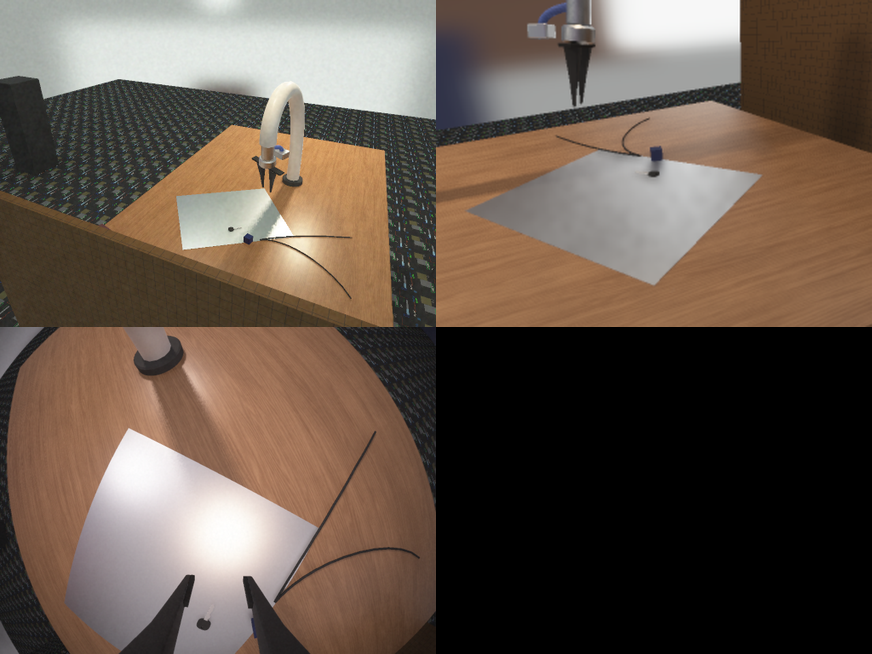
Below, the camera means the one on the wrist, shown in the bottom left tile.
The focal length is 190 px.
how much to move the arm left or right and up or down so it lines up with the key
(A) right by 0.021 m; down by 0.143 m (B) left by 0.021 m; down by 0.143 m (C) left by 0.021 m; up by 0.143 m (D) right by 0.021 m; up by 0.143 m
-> B
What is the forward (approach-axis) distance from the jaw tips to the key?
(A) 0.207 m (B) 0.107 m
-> B
